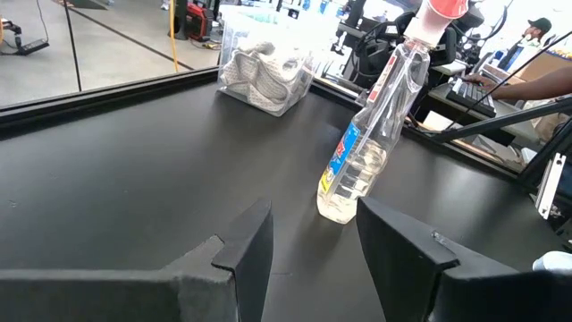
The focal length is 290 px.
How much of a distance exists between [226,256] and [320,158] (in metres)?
0.441

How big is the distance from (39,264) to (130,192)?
0.101 metres

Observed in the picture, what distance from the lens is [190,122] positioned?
0.462 metres

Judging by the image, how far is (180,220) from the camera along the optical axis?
0.300 m

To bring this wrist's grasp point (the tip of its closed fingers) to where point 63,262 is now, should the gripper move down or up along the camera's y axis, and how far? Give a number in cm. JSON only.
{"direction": "down", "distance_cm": 5.9}

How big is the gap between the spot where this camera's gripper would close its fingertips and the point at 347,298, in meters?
0.214

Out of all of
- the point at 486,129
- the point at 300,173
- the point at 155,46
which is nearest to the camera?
the point at 300,173

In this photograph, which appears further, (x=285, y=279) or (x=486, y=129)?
(x=486, y=129)

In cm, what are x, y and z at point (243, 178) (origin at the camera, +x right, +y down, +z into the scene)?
(-6.0, 1.8, 38.9)

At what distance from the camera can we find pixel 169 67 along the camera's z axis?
303.3 centimetres

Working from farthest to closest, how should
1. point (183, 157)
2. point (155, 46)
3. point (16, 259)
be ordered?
point (155, 46) → point (183, 157) → point (16, 259)

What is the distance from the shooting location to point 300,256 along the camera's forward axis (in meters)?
0.311

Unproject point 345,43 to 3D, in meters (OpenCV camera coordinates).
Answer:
(0.223, -0.475, 1.131)

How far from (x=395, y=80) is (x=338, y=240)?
191mm

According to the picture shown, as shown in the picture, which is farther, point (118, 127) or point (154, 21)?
point (154, 21)

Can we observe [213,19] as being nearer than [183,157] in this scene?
No

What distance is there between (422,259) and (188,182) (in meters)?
0.322

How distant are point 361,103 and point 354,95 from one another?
1.82 inches

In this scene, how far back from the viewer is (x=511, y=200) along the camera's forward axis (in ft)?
2.008

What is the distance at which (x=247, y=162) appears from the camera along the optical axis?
1.386ft

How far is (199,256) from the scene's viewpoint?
6.4 cm

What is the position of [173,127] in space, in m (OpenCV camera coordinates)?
(-0.172, -0.056, 0.434)

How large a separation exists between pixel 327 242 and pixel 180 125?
0.920 ft

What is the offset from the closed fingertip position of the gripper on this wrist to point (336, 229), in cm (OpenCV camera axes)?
(5.0, 6.2, 25.5)

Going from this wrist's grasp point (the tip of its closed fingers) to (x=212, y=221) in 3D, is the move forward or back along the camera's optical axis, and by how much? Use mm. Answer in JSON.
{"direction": "forward", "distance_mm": 202}

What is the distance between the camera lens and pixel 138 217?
11.23 inches

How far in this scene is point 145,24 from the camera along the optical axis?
3934mm
